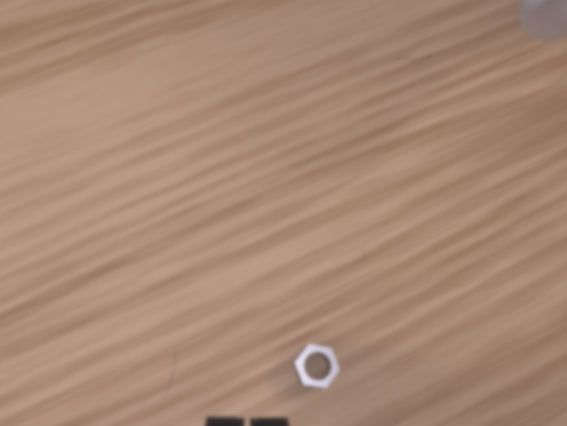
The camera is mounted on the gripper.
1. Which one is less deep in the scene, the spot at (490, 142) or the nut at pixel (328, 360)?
It looks like the nut at pixel (328, 360) is nearer.
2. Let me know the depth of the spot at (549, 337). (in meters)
About 0.175 meters from the camera.
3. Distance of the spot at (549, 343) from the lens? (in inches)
Estimated at 6.9 inches.
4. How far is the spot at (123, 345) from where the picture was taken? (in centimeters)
Somewhere near 15.5 centimeters.
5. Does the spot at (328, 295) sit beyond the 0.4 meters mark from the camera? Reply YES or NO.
NO.
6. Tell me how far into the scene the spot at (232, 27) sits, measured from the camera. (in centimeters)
It's about 18.3 centimeters away.
